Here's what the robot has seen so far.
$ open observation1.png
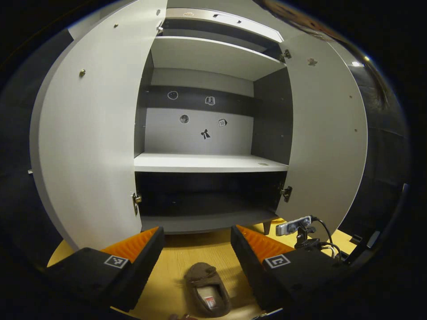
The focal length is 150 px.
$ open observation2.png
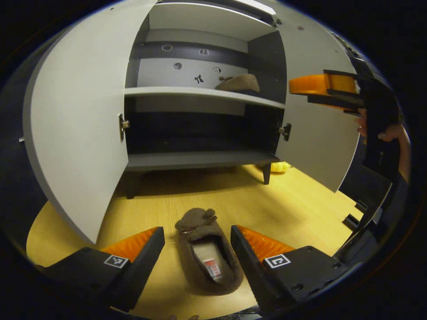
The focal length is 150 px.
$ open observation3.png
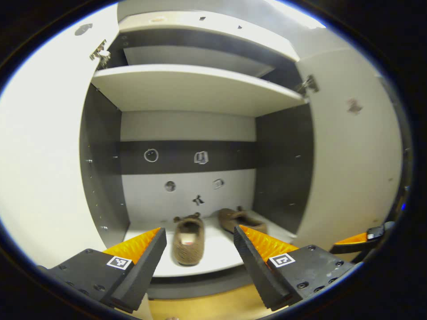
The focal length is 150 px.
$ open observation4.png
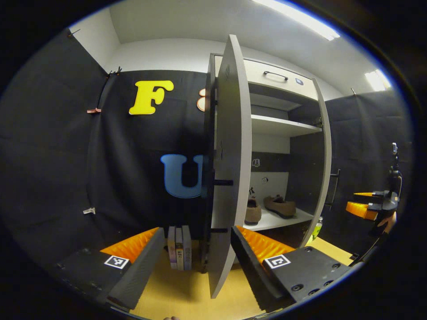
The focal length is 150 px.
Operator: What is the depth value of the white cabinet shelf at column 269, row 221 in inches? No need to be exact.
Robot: 21 in
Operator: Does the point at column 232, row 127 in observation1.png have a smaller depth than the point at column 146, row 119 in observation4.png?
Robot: yes
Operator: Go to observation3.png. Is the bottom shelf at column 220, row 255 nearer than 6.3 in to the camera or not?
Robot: no
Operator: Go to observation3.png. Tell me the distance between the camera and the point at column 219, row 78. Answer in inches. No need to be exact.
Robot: 9 in
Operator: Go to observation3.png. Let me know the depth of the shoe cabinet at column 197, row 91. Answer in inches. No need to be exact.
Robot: 12 in
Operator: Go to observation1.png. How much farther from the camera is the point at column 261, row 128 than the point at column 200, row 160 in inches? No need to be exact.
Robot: 7 in
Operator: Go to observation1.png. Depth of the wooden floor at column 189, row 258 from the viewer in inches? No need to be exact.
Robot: 13 in
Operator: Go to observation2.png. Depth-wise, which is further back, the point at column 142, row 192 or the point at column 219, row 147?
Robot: the point at column 219, row 147
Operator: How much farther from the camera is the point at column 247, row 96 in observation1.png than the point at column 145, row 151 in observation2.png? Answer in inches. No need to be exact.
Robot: 9 in
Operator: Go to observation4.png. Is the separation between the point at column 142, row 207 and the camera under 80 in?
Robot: yes
